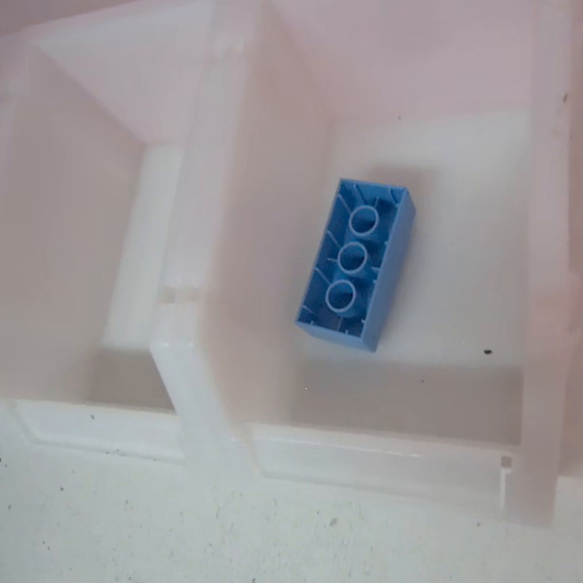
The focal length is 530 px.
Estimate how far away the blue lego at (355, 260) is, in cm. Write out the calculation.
Real size ≈ 3.6 cm
Opposite edges: (319, 249), (399, 274)
Size in the image = √((399 - 319)² + (274 - 249)²) = 84 px
Distance from the camera = focal length × real size / size in the image = 530 × 3.6 / 84 = 22.7 cm
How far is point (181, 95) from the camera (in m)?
0.261
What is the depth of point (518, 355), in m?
0.211
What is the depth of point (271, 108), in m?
0.205
